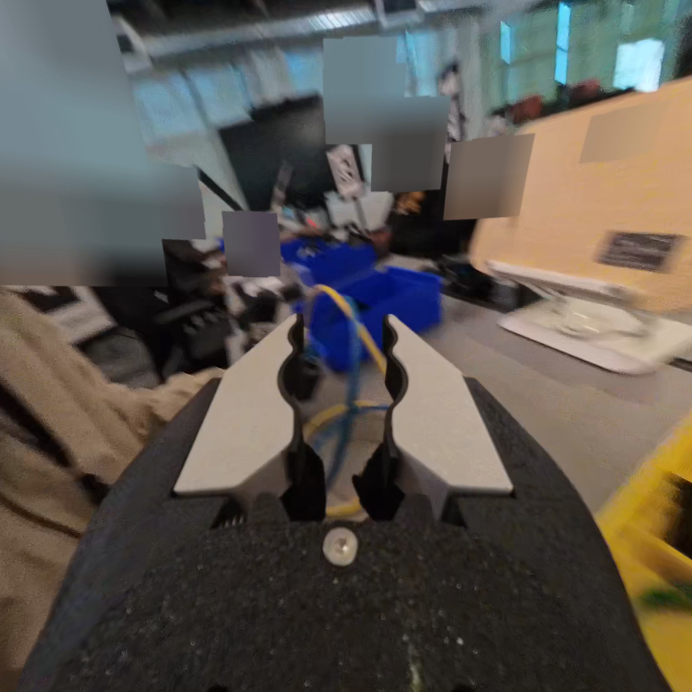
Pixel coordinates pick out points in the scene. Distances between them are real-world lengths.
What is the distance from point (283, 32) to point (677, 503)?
5399 millimetres

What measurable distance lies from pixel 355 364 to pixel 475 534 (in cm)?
33.5

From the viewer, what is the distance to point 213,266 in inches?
87.38

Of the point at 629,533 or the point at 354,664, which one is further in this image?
the point at 629,533

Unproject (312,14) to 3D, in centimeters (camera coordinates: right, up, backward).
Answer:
(-42.3, 419.7, -368.1)

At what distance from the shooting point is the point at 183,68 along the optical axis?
3.91 m

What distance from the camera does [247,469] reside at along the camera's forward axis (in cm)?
6.6

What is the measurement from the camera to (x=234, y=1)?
3.54 m

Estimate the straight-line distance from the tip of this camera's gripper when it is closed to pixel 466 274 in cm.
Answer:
65.2

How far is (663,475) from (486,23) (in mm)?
7075

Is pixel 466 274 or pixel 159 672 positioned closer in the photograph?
pixel 159 672

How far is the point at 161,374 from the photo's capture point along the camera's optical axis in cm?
131.6

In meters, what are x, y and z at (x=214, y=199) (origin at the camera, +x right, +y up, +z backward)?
(-1.932, 2.148, -4.257)

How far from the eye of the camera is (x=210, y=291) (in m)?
1.74

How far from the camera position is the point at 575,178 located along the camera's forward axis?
15.89 inches

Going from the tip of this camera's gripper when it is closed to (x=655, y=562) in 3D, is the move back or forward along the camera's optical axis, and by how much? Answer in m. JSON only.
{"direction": "forward", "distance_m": 0.071}

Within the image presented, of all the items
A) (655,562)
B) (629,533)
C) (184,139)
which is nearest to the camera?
(629,533)

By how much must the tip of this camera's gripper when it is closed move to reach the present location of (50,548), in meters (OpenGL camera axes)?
(-0.258, -0.192, -0.102)

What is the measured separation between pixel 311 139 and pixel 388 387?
4.30 meters

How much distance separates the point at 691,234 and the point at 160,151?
5581mm

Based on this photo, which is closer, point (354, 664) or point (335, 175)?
point (354, 664)

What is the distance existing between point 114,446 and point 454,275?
747mm

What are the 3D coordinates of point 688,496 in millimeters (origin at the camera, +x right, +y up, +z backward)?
(237, -104, -201)

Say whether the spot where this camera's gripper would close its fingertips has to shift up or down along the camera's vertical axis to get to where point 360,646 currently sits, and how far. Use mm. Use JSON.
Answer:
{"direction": "down", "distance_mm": 56}

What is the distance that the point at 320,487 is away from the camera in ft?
1.17

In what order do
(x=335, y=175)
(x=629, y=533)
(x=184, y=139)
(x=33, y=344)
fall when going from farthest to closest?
(x=184, y=139), (x=335, y=175), (x=33, y=344), (x=629, y=533)

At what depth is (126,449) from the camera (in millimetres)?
386
